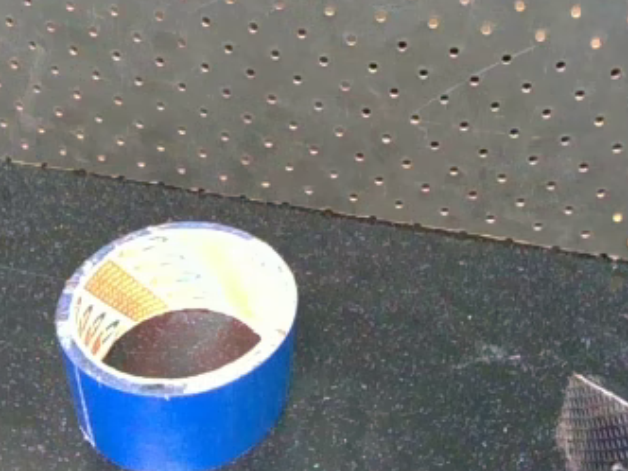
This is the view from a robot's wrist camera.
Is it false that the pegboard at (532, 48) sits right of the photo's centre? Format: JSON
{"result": "no"}
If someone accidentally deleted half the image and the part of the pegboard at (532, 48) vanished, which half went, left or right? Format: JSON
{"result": "right"}
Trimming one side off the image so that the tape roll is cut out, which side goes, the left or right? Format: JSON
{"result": "left"}
